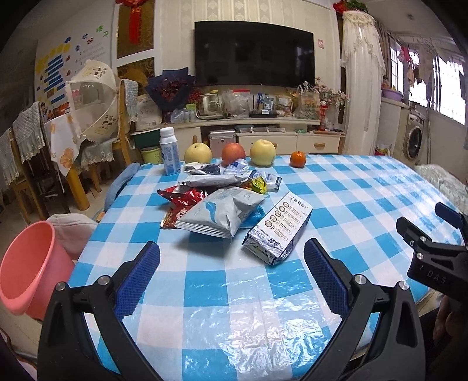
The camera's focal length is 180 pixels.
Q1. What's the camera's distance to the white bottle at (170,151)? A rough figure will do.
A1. 47cm

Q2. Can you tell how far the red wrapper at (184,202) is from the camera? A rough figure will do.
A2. 33cm

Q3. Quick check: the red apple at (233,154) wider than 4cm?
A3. yes

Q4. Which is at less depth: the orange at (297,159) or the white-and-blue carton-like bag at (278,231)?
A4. the white-and-blue carton-like bag

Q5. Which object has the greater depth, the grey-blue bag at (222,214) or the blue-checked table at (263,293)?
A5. the grey-blue bag

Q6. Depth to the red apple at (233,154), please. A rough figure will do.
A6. 51cm

